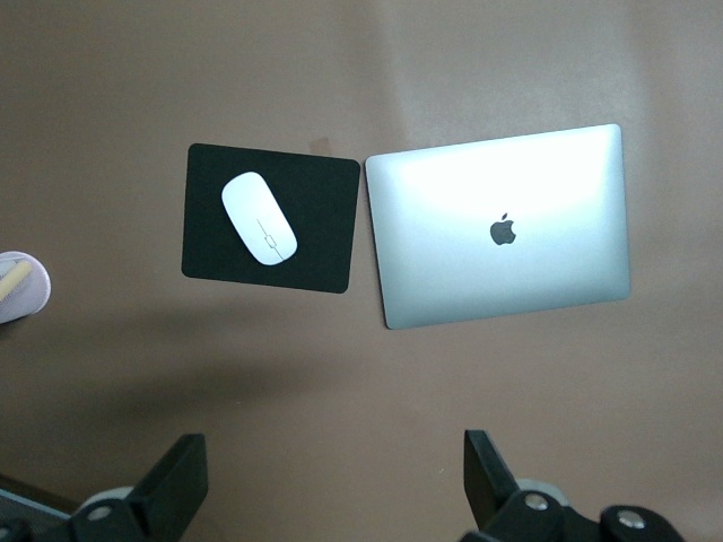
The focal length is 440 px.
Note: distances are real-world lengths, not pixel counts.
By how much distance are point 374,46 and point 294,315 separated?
0.33m

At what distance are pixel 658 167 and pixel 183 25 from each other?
1.915 ft

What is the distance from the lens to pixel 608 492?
57.7 centimetres

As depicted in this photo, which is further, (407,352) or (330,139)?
(407,352)

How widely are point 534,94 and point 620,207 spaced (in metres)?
0.17

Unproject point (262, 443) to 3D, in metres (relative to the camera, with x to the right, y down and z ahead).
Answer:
(-0.133, 0.218, 0.568)

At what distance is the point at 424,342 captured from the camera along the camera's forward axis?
1.803 feet

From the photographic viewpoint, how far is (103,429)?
0.56 m

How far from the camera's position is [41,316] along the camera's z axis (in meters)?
0.55

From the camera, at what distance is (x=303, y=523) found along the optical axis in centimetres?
58.3

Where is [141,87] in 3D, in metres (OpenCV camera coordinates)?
(-0.262, -0.221, 0.509)

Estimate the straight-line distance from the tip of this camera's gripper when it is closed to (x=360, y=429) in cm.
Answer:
42.4

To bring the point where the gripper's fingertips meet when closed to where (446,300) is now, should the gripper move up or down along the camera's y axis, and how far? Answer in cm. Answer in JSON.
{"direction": "up", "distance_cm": 3.2}

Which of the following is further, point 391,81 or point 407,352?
point 407,352

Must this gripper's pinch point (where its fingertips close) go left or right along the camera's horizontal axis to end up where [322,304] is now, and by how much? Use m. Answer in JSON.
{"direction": "left", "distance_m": 0.042}

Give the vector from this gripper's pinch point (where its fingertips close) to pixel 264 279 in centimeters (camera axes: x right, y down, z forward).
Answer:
(-11.2, -5.8, 37.3)

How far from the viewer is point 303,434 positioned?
1.856 ft

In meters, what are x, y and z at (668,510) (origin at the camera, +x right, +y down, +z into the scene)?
(0.405, 0.314, 0.581)

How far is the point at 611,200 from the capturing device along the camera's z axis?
0.52 meters

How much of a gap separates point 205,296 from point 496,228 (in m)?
0.37

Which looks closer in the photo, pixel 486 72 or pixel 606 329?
pixel 486 72

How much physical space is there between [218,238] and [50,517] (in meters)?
0.40

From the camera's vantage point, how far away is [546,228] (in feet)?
1.72

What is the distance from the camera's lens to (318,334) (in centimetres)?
54.8

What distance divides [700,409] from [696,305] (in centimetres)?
13.8
